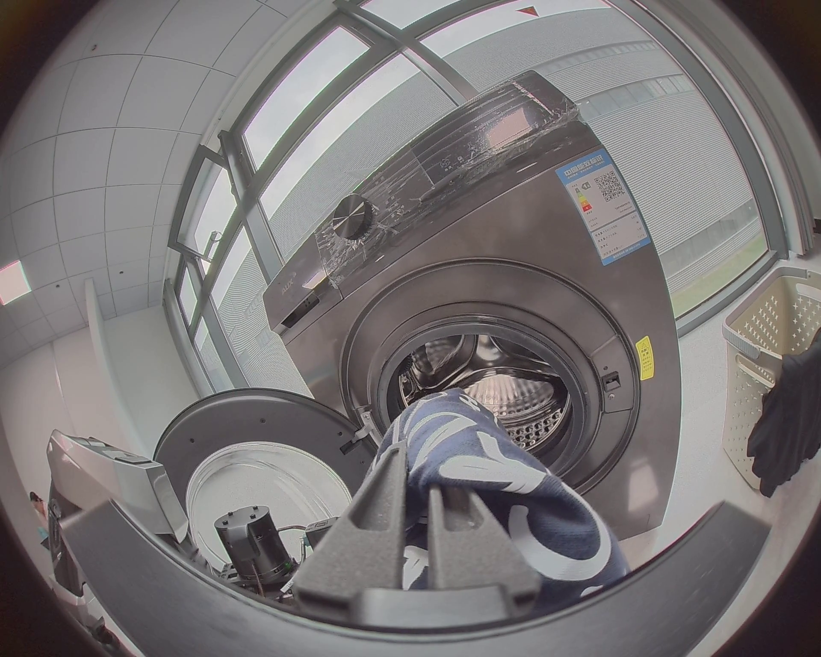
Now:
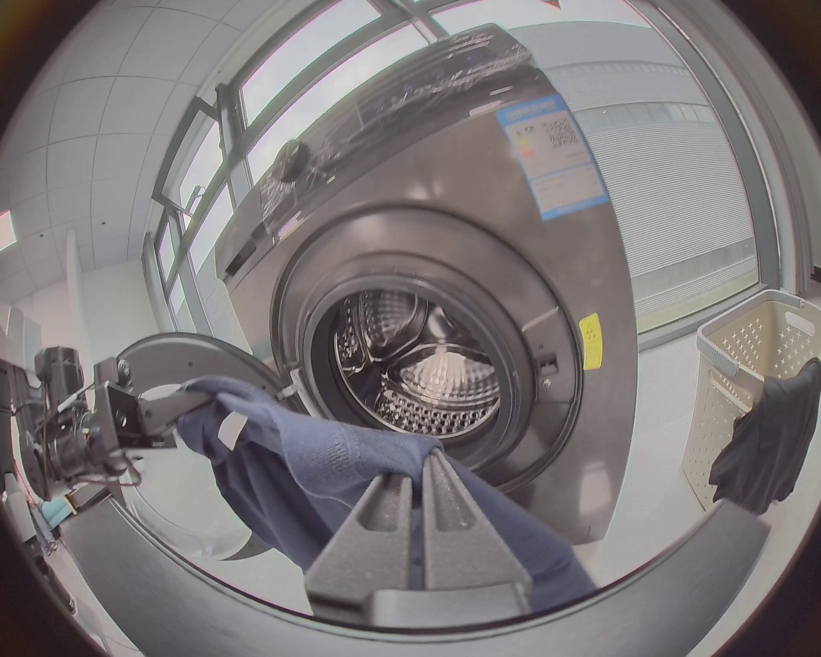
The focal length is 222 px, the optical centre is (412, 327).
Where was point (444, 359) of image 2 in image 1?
[494, 380]
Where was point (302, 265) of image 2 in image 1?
[374, 316]
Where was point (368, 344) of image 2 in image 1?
[417, 375]
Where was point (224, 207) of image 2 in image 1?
[243, 250]
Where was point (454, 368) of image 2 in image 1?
[504, 388]
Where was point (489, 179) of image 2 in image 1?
[555, 233]
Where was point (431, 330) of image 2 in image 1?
[480, 356]
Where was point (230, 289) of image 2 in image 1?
[287, 339]
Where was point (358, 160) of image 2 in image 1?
[430, 217]
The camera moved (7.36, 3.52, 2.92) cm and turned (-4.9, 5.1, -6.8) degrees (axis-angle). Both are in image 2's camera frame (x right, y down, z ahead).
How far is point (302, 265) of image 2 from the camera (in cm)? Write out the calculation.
In image 1: (374, 316)
Lens distortion: too large to triangulate
Depth by eye ≈ 28.4 cm
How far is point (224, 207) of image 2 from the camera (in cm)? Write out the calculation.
In image 1: (243, 250)
Lens distortion: too large to triangulate
Depth by eye ≈ 135.2 cm
